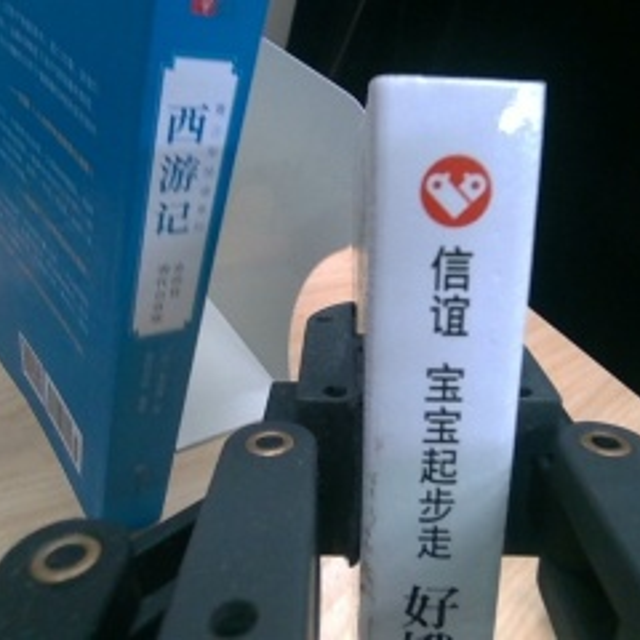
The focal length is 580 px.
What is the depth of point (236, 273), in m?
0.36
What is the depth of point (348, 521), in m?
0.08
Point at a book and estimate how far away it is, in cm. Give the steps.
Position in the image: (452, 161)
Edge pixels: (367, 356), (519, 364)
Span in the image = √((519 − 367)² + (364 − 356)²) = 152 px
Physical span ≈ 1.8 cm
Distance = focal length × physical span / span in the image = 580 × 1.8 / 152 = 6.9 cm
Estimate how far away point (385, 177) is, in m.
0.06
